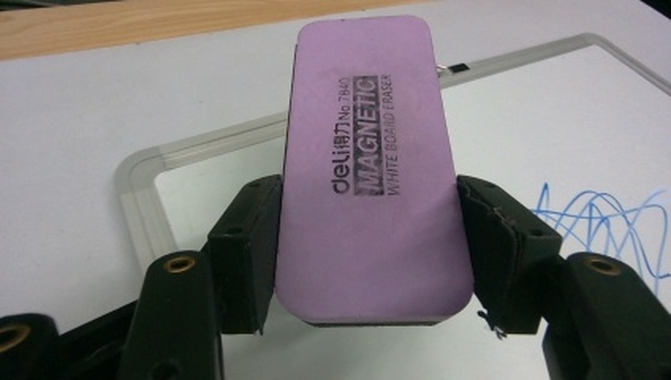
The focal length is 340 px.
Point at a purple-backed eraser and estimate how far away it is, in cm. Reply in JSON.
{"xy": [374, 262], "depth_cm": 8.3}
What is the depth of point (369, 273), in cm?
8.3
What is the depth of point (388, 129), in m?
0.098
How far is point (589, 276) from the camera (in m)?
0.062
